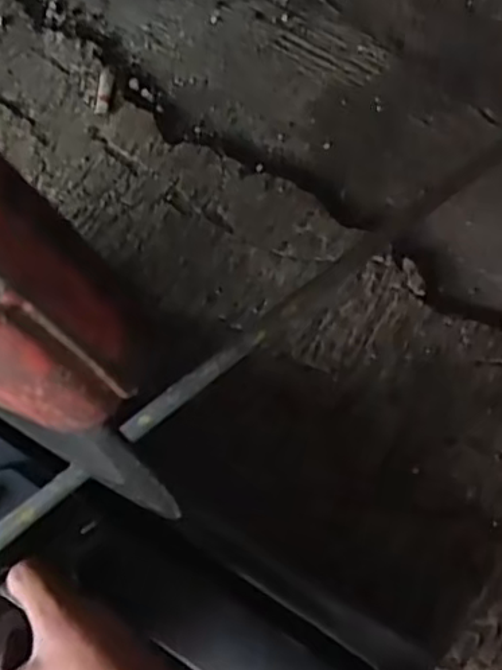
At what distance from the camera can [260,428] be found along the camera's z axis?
56.8cm

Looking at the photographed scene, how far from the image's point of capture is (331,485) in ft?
1.822

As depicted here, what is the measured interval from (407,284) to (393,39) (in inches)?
12.11

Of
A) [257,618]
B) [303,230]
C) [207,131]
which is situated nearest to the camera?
[257,618]

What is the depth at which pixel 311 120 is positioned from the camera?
2.384ft

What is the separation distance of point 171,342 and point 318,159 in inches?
9.28

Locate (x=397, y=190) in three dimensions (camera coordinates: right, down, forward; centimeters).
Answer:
(13.3, -13.1, 67.9)

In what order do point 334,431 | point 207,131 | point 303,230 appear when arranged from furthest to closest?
1. point 207,131
2. point 303,230
3. point 334,431

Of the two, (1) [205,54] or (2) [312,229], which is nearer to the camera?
(2) [312,229]

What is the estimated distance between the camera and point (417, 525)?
0.542 m

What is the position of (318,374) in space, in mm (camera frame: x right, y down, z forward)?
(54, 32, 595)

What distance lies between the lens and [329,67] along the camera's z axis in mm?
760

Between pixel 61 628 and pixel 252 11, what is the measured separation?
64.7 centimetres

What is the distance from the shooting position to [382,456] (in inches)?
22.24

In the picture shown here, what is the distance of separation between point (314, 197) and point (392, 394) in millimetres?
200

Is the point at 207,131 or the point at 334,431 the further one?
the point at 207,131

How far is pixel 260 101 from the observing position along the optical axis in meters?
0.736

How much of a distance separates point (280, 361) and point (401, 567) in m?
0.182

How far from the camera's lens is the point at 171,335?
60.3 centimetres

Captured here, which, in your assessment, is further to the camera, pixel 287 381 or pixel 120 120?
pixel 120 120

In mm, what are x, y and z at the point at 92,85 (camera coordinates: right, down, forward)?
(-148, -234, 735)

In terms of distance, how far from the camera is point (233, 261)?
0.639 metres

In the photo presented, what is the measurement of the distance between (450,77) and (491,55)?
0.054 m
